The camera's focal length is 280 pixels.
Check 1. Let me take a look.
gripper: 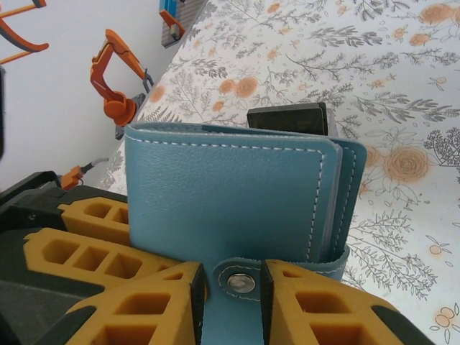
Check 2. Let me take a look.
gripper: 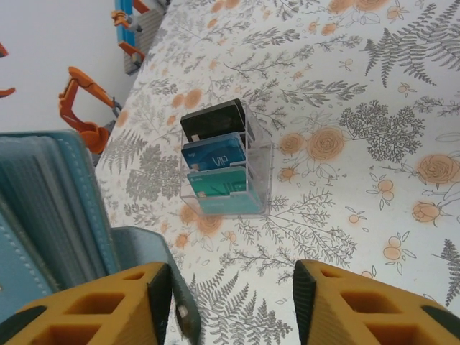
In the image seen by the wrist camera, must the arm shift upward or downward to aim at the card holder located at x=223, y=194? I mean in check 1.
Up
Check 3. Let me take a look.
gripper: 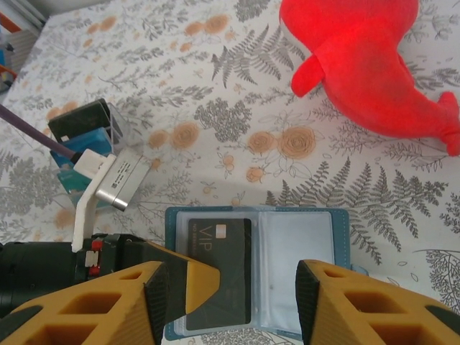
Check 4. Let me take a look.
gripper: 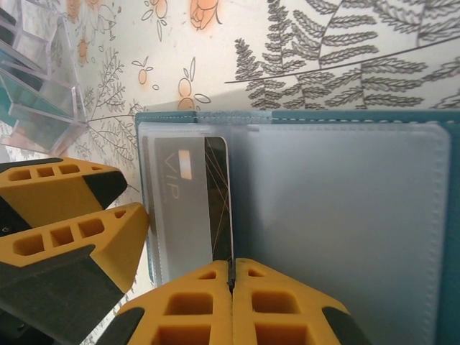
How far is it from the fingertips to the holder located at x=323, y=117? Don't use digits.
Six centimetres
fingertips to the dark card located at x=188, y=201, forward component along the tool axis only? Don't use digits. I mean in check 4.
Three centimetres
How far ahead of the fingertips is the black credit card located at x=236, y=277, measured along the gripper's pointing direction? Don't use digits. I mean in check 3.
Ten centimetres
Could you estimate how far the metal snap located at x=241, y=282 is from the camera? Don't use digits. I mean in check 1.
Ten centimetres
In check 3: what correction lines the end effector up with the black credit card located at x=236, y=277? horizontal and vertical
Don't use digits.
Right by zero centimetres, down by eleven centimetres
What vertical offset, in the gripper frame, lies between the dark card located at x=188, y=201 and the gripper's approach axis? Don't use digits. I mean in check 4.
Up by one centimetre
